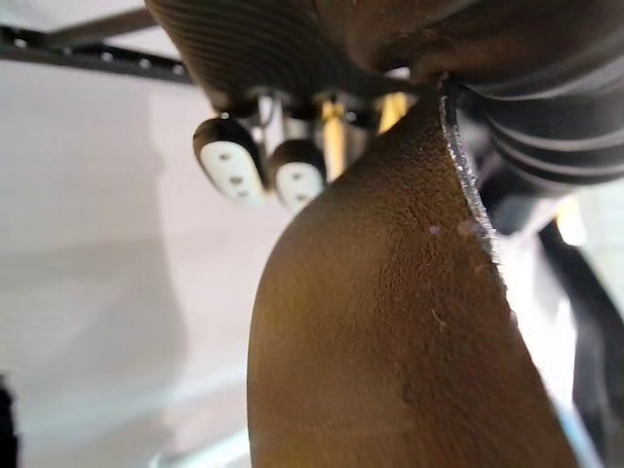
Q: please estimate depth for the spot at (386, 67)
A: approx. 6.2 centimetres
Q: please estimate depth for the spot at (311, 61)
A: approx. 6.8 centimetres
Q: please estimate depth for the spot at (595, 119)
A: approx. 6.1 centimetres
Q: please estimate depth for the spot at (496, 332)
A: approx. 4.7 centimetres
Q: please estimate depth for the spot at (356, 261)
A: approx. 6.4 centimetres
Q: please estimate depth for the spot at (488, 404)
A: approx. 4.7 centimetres
